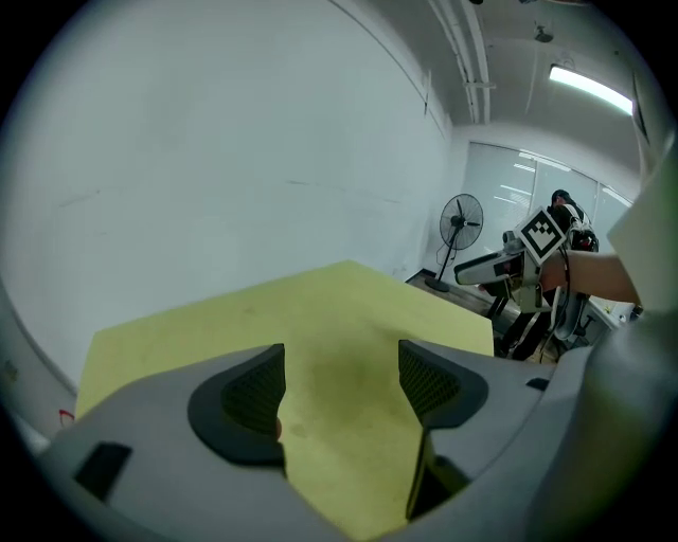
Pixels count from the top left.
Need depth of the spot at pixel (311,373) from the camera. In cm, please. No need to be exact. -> 22 centimeters
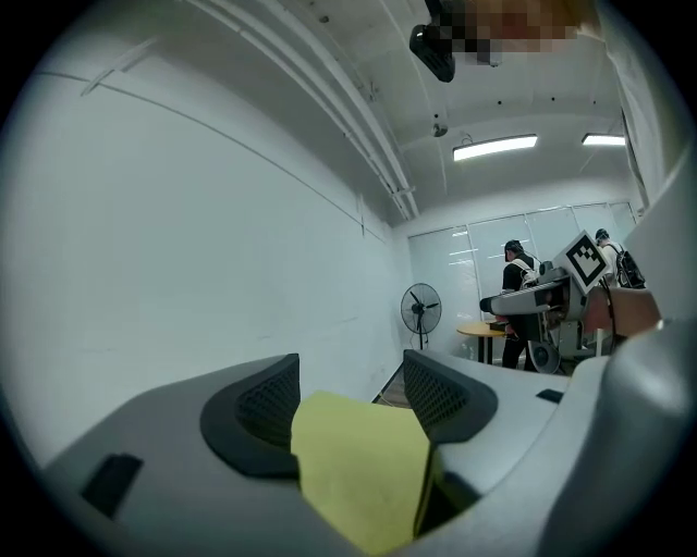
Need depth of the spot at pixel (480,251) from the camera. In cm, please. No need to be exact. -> 219 centimeters
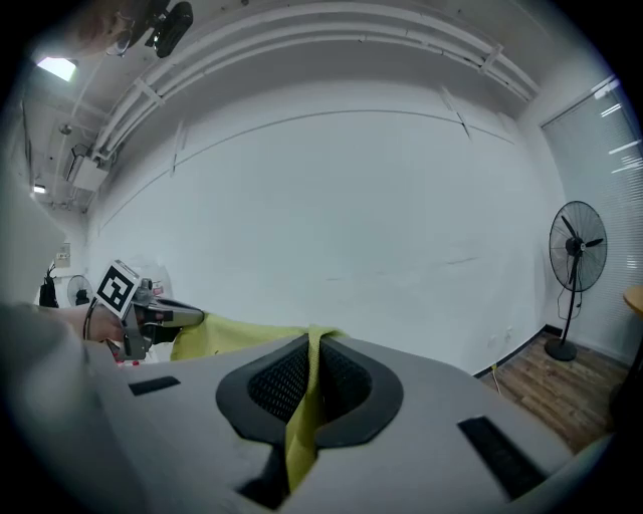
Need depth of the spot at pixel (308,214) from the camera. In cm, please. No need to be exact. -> 79 centimeters
